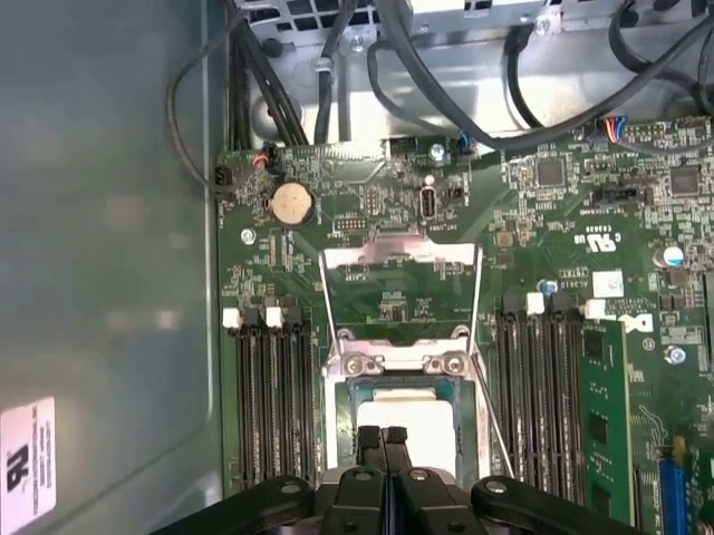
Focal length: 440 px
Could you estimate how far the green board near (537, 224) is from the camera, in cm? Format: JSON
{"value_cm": 20.5}
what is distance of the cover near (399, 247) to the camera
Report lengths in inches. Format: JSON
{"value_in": 8.3}
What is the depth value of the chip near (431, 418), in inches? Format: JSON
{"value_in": 7.8}
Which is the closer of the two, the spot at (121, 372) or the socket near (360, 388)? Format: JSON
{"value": "spot at (121, 372)"}
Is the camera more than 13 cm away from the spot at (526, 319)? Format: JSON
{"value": true}
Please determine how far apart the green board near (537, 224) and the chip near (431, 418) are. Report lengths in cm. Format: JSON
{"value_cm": 10.1}
